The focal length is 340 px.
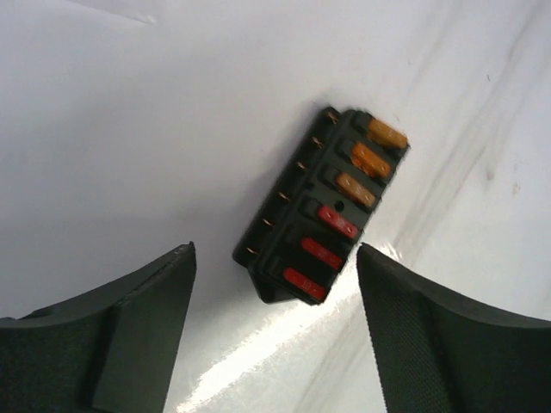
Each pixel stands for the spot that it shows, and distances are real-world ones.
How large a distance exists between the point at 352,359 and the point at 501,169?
0.508 ft

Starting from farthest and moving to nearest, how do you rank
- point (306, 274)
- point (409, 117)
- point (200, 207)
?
point (409, 117), point (200, 207), point (306, 274)

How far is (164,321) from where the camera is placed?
0.108 metres

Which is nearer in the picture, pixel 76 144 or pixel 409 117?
pixel 76 144

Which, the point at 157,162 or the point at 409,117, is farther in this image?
the point at 409,117

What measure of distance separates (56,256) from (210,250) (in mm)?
69

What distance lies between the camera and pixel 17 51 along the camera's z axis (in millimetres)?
146

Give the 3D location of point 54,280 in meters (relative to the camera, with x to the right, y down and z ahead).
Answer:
(-0.101, 0.033, 0.152)

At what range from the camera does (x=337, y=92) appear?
187mm

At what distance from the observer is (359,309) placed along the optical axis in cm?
19.3

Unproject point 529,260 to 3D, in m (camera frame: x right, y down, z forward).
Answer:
(0.172, 0.035, 0.226)

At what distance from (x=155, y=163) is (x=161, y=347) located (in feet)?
0.292

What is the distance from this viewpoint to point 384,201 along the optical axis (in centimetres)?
19.6

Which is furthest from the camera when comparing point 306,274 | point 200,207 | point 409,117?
point 409,117

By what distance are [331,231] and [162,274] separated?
76 millimetres

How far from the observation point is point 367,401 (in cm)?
19.6

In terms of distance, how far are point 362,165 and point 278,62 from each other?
0.238 ft

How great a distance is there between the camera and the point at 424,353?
8.4 cm

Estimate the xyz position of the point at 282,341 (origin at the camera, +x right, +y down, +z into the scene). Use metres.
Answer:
(0.004, 0.072, 0.181)

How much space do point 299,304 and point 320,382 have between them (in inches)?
1.87

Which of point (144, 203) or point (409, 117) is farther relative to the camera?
point (409, 117)

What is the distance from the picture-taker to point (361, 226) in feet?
0.508

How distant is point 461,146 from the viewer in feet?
0.687
